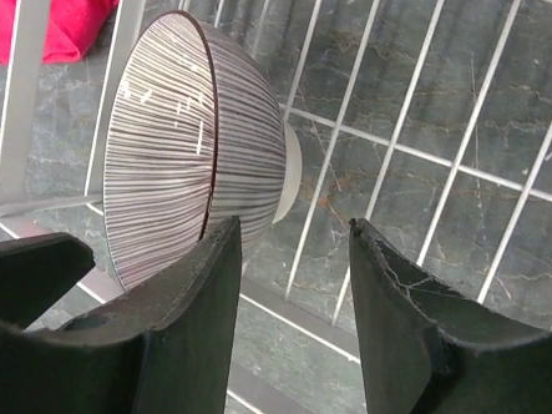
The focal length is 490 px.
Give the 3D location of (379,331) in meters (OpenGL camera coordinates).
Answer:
(0.020, -0.024, -0.093)

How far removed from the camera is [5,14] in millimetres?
385

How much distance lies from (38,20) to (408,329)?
0.698ft

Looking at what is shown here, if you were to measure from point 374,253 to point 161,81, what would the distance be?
0.482ft

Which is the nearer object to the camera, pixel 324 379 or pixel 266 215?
pixel 266 215

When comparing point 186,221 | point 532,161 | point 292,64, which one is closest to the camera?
point 532,161

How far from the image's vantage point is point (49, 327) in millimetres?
421

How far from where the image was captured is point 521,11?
7.82 inches

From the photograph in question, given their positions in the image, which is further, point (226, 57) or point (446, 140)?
point (446, 140)

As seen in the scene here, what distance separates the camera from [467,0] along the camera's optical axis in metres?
0.210

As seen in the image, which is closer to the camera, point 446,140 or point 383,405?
point 383,405

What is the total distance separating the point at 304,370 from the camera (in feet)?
0.936

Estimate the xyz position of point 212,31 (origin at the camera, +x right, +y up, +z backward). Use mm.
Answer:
(-22, 60, -165)

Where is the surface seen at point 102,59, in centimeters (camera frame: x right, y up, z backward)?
(-12.3, 10.5, -34.5)

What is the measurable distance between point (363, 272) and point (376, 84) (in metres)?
0.148

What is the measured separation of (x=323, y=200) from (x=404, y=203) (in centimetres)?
4.5

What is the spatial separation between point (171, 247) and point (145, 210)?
0.022m

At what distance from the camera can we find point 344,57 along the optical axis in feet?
0.808

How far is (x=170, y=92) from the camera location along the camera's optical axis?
220mm

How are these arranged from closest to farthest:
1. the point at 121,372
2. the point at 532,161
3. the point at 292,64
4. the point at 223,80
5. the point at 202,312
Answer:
the point at 121,372 → the point at 202,312 → the point at 223,80 → the point at 532,161 → the point at 292,64

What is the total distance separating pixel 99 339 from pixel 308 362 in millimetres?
234

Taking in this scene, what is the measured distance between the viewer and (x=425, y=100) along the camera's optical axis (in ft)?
0.743

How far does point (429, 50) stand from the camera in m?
0.222
